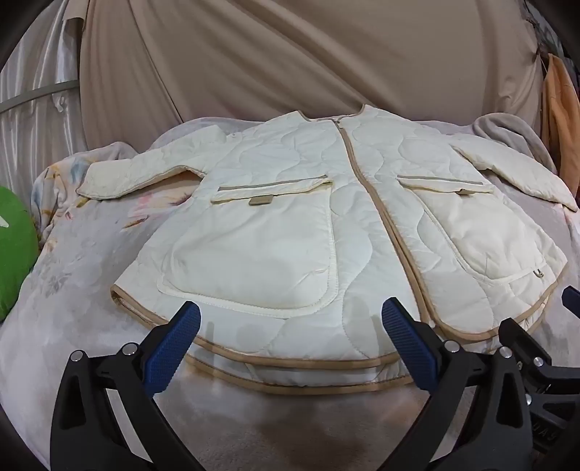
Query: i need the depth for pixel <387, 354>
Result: Roughly 11.9 centimetres.
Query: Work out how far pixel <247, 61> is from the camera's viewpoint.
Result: Roughly 45.5 centimetres.
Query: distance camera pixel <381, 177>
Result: Roughly 29.8 centimetres.
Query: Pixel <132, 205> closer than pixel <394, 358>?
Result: No.
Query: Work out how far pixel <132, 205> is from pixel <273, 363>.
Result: Roughly 44.0 centimetres.
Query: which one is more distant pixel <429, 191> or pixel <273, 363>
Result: Pixel <429, 191>.
